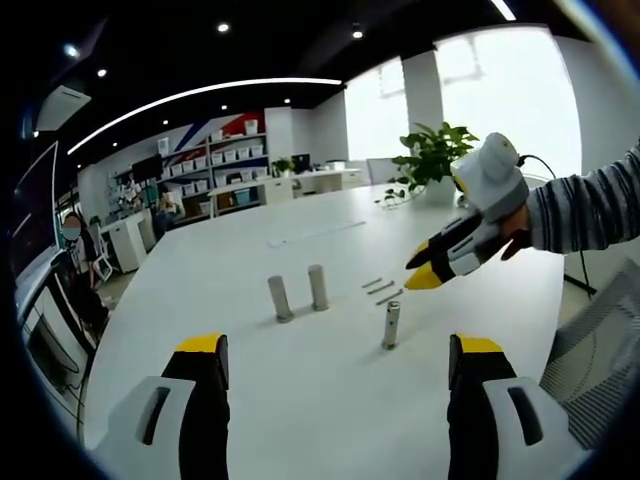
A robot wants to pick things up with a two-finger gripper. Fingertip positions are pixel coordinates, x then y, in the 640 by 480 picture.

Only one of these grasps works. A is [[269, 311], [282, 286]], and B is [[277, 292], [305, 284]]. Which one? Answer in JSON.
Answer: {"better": "A", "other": "finger_hits_object"}

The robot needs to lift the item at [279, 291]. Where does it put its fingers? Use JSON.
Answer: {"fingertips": [[264, 302], [294, 295]]}

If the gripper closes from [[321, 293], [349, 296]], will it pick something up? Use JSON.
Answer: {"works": false, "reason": "finger_hits_object"}

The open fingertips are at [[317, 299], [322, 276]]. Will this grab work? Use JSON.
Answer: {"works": true}

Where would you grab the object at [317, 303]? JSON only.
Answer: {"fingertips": [[303, 289], [332, 285]]}

